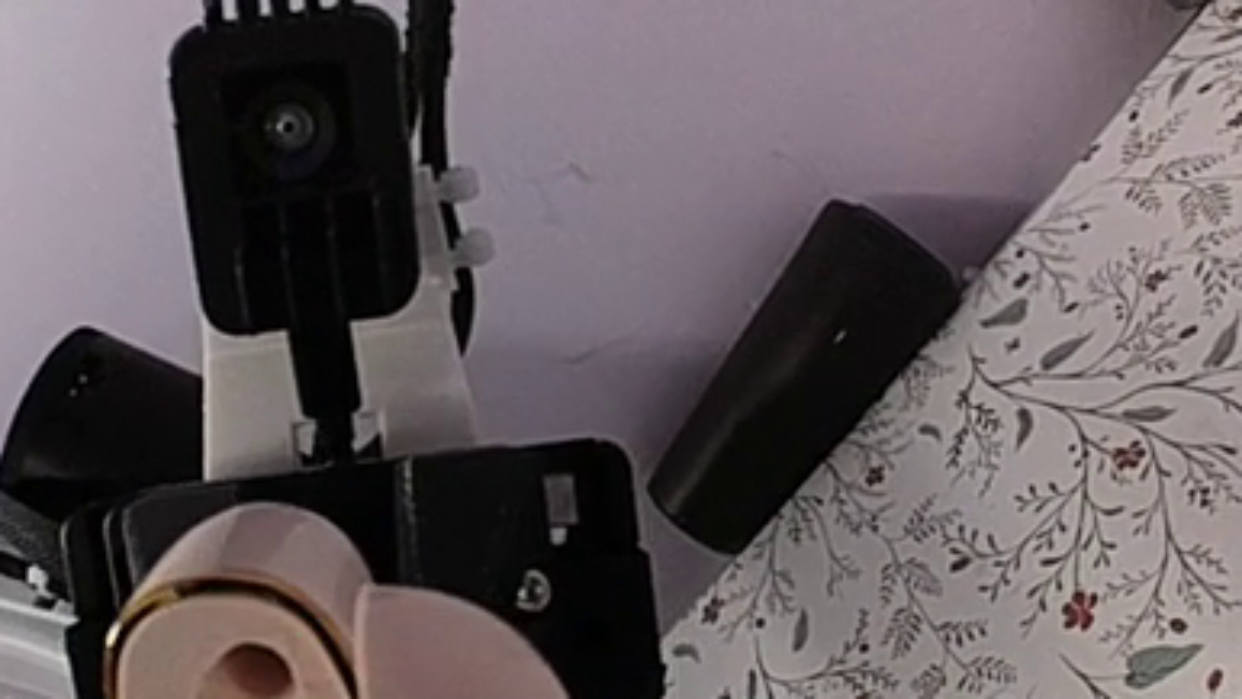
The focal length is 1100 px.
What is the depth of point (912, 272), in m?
0.594
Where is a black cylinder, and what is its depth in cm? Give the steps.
Position in the image: (860, 297)
Endpoints: (687, 529), (907, 235)
Apparent size = √((907 − 687)² + (529 − 235)²) = 367 px
Real size ≈ 21.0 cm
Distance from the camera = focal length × real size ÷ apparent size = 1100 × 21.0 ÷ 367 = 62.9 cm
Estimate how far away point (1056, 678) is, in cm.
41.1
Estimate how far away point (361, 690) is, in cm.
7.7
